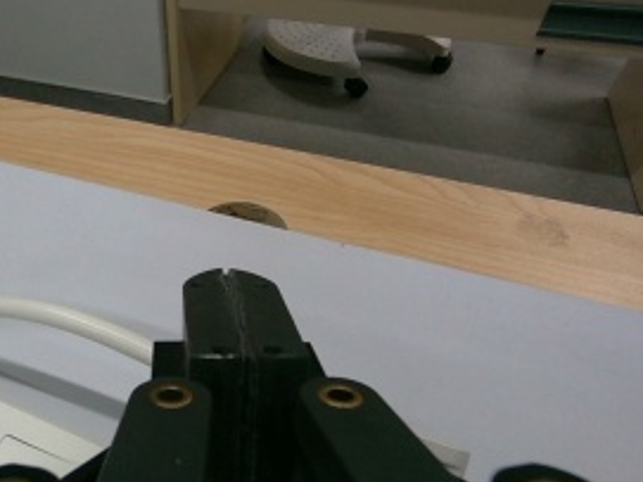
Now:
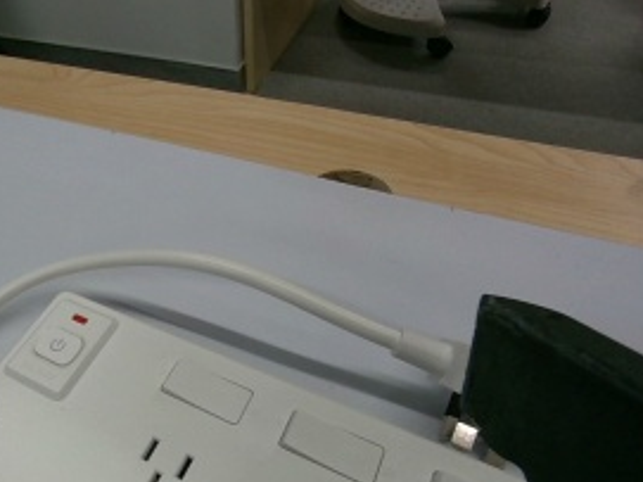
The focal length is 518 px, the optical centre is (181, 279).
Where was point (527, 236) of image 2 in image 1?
[419, 274]
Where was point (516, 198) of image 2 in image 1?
[411, 233]
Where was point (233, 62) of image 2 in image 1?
[160, 96]
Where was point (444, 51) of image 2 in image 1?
[361, 91]
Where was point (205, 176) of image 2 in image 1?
[81, 209]
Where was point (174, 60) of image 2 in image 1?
[100, 92]
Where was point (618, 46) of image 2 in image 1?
[510, 93]
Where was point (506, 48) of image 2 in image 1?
[416, 91]
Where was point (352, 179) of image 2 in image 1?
[247, 212]
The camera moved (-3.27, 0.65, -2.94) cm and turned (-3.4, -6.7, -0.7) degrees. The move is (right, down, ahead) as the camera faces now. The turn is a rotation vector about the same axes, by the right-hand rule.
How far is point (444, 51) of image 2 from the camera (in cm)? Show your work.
In image 1: (361, 91)
Lens distortion: small
With the camera's turn undone = (361, 91) rotated by (3.4, 6.7, 0.7) degrees = (440, 48)
Disparity in x = 440 − 444 = -4 px, too small to triangulate
Depth by eye ≈ 155.4 cm
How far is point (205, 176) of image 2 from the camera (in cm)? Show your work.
In image 1: (81, 209)
Lens distortion: small
With the camera's turn undone = (81, 209) rotated by (3.4, 6.7, 0.7) degrees = (143, 178)
Disparity in x = 143 − 205 = -62 px
Pixels from centre = 143 − 181 = -38 px
Depth = (focal length × move right − pixels from centre × move ahead) / disparity = (518 × (-3.27) − (-38) × (-2.94)) / (-62) = (-1693.86 − 111.72) / (-62) = -1805.58 / (-62) = 29.1 cm
